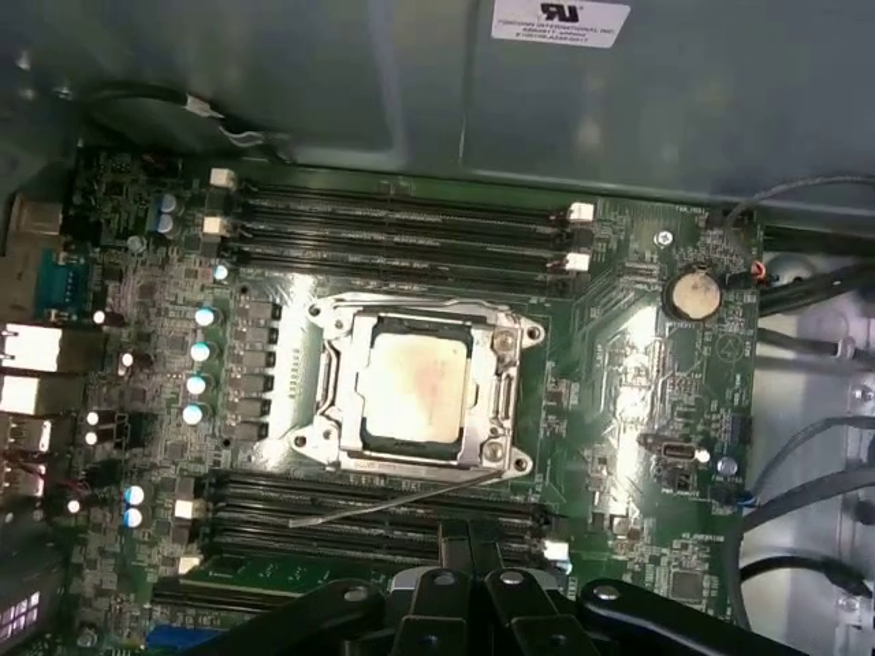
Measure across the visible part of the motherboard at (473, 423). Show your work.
Real span ≈ 28.8 cm
Opposite edges: (83, 401), (748, 440)
Span in the image = √((748 − 83)² + (440 − 401)²) = 666 px
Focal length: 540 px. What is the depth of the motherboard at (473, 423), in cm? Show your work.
Depth = focal length × real span ÷ span in the image = 540 × 28.8 ÷ 666 = 23.4 cm
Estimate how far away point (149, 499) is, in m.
0.231
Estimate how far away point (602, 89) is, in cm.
15.5
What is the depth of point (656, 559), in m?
0.229
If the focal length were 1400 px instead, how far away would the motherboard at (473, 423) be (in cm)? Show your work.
Depth = focal length × real span ÷ span in the image = 1400 × 28.8 ÷ 666 = 60.5 cm
